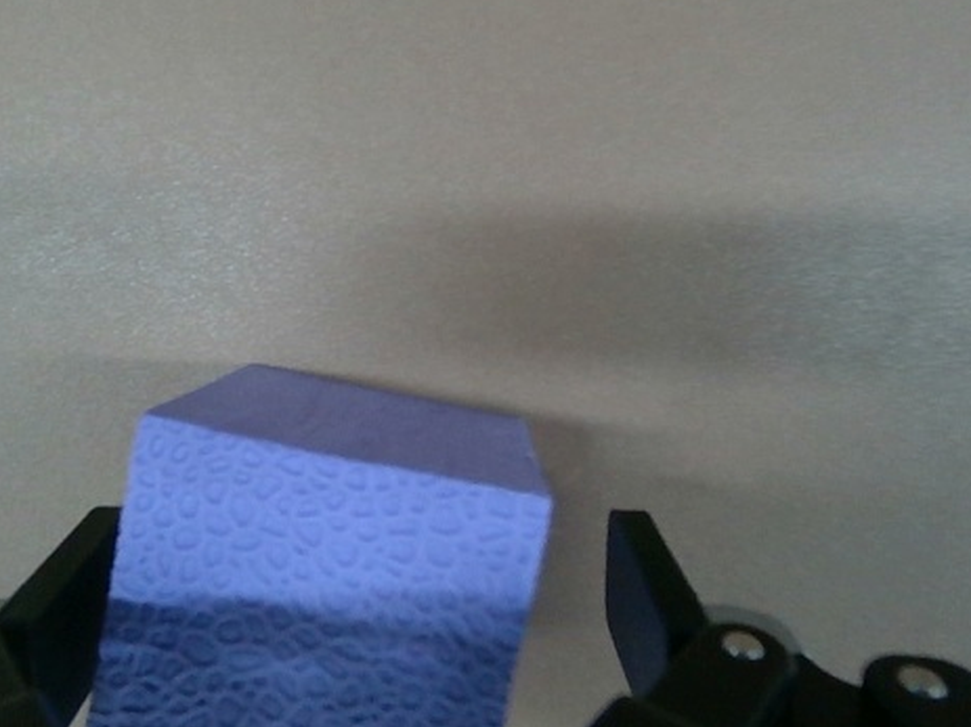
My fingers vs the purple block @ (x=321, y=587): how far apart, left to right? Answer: I need to move sideways to line up with the purple block @ (x=321, y=587), and the move is 0.4 cm left.
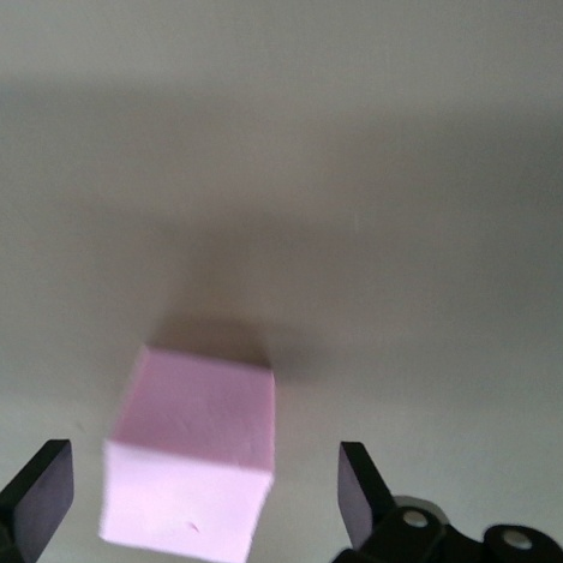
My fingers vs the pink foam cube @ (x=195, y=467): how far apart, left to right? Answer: I need to move sideways to line up with the pink foam cube @ (x=195, y=467), and the move is 0.4 cm left.
